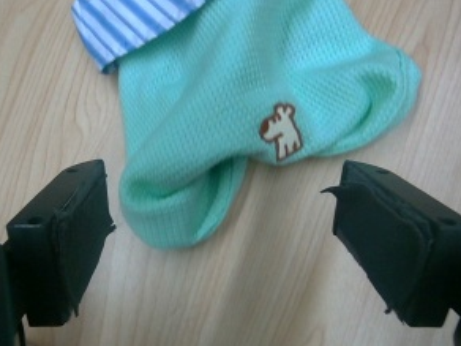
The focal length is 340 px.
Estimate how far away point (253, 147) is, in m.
0.145
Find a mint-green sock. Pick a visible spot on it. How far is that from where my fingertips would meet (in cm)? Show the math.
Where the fingertips would meet: pixel (228, 194), depth ≈ 11.2 cm
Mint-green sock: pixel (242, 101), depth ≈ 14.4 cm
Forward = object depth - fingertip depth = 14.4 - 11.2 = 3.2 cm
Right of the fingertips ≈ 0.9 cm
Down from the fingertips ≈ -3.8 cm
Straight-line distance = sqrt(forward^2 + right^2 + down^2) = sqrt(3.2^2 + 0.9^2 + (-3.8)^2) = 5.0 cm
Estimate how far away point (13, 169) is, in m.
0.203
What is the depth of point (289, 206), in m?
0.164
